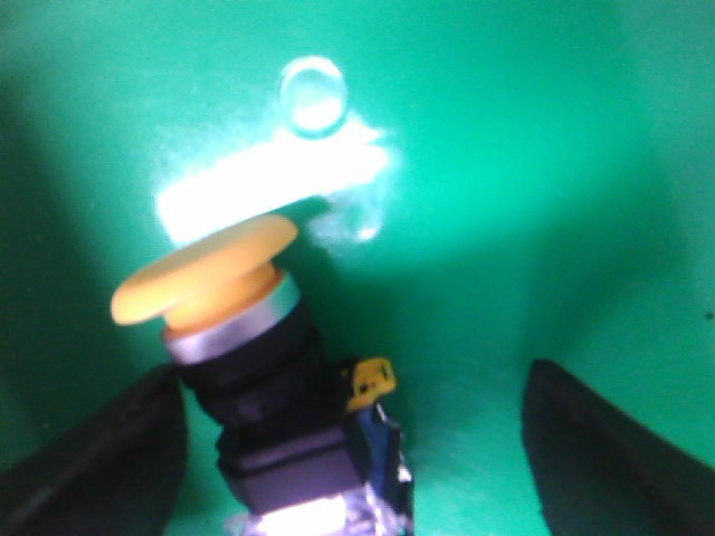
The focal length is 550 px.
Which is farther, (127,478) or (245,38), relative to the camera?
(245,38)

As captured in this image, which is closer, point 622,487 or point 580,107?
point 622,487

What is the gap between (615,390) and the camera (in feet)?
0.422

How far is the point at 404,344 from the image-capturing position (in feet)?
0.429

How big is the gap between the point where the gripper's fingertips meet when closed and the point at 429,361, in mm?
22

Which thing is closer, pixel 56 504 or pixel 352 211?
pixel 56 504

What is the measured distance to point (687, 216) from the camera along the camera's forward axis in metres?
0.117

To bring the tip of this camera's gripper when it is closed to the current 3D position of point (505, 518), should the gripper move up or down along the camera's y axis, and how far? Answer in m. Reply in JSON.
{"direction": "down", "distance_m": 0.034}

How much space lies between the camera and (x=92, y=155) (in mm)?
126

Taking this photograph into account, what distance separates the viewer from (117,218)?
12.9 cm

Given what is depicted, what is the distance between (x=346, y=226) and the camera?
0.411 ft

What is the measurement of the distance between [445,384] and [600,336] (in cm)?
3.7

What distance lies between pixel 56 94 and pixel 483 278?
10.4 cm

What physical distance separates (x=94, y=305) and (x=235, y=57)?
0.225 feet

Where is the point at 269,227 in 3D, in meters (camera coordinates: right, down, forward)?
(-0.016, -0.005, 0.103)

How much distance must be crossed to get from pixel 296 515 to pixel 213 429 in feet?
0.124

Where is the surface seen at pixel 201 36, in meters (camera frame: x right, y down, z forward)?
(-0.032, -0.047, 0.118)

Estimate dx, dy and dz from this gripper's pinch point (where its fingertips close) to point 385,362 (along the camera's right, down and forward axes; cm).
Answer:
(0.4, -0.8, 0.8)

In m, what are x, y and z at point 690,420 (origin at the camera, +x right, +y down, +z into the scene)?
(0.078, 0.038, 0.129)

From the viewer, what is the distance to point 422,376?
0.132 meters

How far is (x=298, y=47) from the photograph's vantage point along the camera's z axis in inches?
4.59

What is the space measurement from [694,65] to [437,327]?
0.075 meters

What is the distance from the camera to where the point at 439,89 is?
0.116 meters

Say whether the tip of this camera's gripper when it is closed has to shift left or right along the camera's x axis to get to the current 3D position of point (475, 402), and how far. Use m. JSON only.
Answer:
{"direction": "right", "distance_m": 0.026}

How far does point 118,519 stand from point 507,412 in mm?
87
